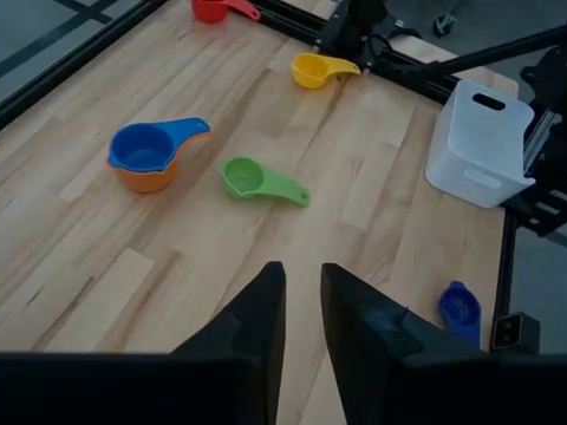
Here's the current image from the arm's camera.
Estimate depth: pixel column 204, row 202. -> 20.7 in.
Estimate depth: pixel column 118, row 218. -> 19.2 in.
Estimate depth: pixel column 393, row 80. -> 29.5 in.
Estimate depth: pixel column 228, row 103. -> 24.9 in.
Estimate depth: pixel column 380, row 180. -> 24.1 in.
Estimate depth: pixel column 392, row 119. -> 27.3 in.
